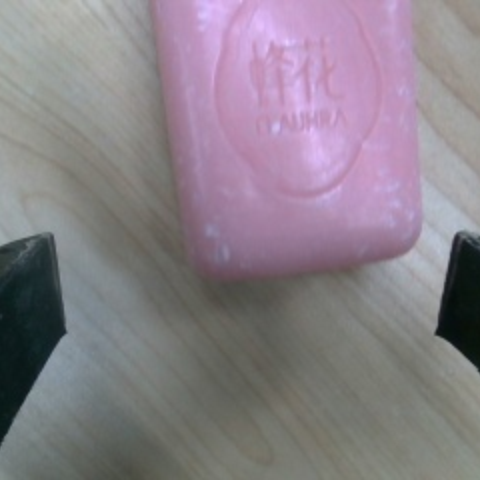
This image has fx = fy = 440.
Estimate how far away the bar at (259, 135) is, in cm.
8.6
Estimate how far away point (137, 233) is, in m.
0.11
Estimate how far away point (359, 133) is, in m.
0.08
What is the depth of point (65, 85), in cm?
10.9
